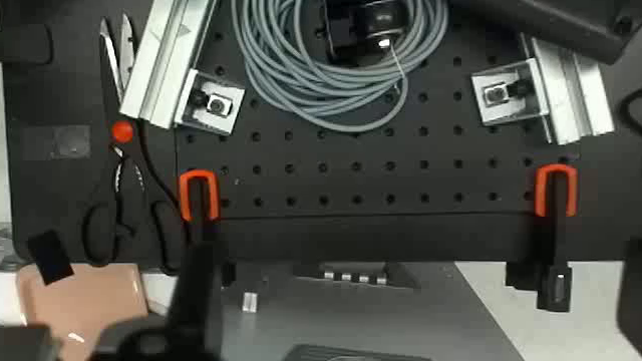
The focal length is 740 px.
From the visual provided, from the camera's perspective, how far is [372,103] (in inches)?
21.75

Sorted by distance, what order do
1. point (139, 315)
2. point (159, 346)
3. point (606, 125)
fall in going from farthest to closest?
point (139, 315) → point (606, 125) → point (159, 346)

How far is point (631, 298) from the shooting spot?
16.0 centimetres

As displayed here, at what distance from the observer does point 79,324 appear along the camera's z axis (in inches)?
34.01

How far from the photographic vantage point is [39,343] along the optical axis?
0.362ft

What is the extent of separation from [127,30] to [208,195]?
141 millimetres

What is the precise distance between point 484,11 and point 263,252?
245 millimetres

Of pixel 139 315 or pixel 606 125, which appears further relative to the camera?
pixel 139 315

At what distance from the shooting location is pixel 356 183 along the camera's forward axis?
56.1 cm

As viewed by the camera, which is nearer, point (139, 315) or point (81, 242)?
point (81, 242)

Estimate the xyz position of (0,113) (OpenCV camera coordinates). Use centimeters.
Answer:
(-59.0, -12.3, 133.2)

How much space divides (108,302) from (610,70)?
601 millimetres

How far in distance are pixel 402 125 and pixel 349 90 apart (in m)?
0.05

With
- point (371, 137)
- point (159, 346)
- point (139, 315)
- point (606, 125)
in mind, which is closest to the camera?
point (159, 346)

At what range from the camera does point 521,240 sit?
566 millimetres

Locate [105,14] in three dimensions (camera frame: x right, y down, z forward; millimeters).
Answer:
(-167, -129, 567)

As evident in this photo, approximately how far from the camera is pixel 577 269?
4.214ft

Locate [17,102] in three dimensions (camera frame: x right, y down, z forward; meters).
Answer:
(-0.244, -0.062, 0.582)

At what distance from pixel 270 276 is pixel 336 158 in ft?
0.78

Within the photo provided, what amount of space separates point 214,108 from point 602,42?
0.27 metres

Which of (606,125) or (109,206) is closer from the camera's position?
(606,125)

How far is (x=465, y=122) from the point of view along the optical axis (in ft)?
1.82

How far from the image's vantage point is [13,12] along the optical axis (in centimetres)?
57.3
